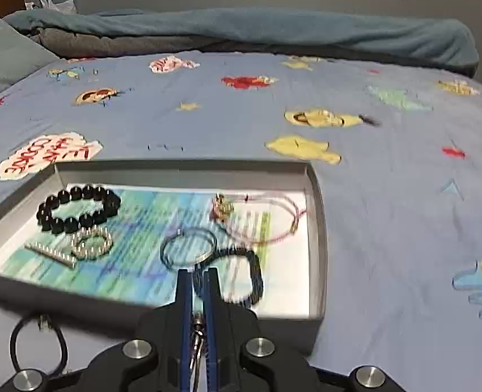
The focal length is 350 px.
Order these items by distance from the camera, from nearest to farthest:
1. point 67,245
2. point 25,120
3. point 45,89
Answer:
point 67,245 → point 25,120 → point 45,89

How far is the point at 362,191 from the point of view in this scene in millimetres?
356

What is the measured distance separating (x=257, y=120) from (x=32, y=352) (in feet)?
1.481

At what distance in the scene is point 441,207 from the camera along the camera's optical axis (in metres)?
0.325

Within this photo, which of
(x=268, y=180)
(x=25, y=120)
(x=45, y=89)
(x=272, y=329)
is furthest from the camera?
(x=45, y=89)

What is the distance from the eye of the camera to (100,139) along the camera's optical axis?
49.1cm

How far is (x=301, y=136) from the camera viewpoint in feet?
1.590

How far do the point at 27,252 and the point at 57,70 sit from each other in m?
0.856

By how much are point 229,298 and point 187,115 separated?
402mm

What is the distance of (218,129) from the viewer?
1.665 ft

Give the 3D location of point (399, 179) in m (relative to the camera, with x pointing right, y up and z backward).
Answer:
(0.185, 0.019, -0.377)

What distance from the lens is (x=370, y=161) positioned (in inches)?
16.44

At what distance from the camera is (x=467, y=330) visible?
0.633ft

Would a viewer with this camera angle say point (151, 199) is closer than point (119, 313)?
No

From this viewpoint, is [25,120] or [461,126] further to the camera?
[25,120]

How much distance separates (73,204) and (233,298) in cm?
21.7

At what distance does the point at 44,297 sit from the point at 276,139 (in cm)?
35.6

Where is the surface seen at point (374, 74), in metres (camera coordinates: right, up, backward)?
(0.372, 0.324, -0.860)

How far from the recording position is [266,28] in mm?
1082

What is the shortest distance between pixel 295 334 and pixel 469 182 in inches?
12.92

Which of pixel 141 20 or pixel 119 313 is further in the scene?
pixel 141 20

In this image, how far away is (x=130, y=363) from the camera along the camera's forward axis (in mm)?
70

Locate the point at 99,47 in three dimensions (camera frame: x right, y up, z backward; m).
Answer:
(-0.499, 0.544, -1.104)
